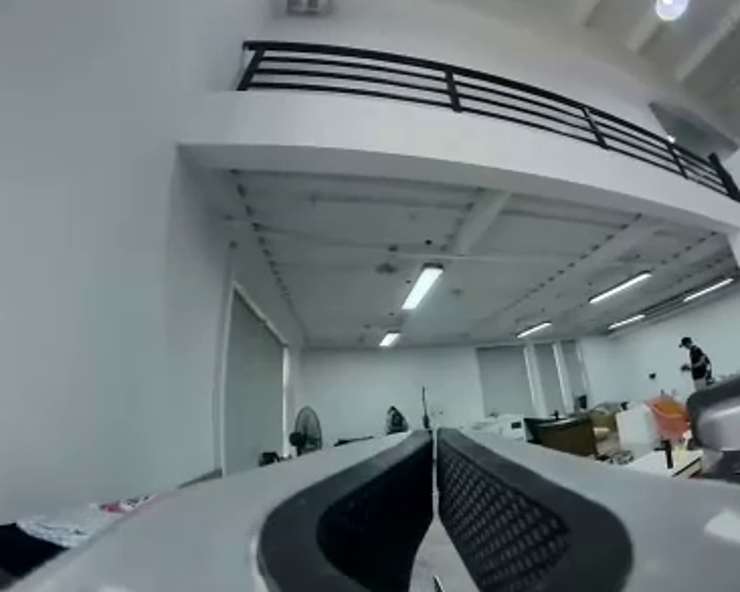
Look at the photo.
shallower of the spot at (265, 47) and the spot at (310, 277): The spot at (265, 47)
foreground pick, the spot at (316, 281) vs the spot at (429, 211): The spot at (429, 211)
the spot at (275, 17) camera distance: 2.53 m
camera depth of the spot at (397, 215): 2.58 m
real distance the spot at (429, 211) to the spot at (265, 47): 1.94 m
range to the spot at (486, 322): 5.85 m
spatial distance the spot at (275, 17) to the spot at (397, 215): 2.56 m
